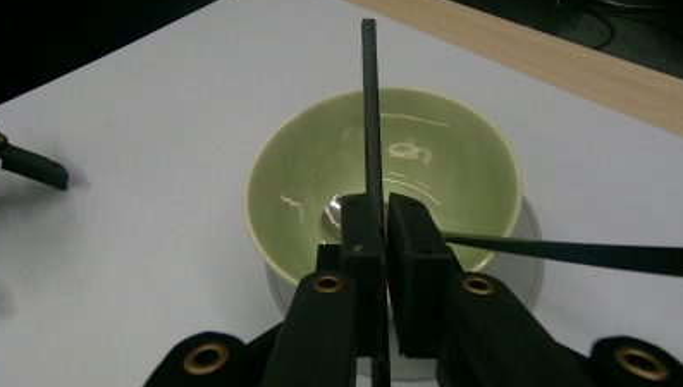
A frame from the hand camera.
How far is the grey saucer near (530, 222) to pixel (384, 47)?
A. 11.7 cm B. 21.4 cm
B
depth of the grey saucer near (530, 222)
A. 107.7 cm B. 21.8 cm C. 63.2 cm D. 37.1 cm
B
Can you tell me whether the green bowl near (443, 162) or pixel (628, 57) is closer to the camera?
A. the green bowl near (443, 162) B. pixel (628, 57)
A
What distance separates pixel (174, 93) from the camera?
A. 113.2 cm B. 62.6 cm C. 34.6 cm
C
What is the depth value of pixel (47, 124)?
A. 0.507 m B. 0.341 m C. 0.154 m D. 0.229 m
B
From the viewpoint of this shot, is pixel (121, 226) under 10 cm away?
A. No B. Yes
A
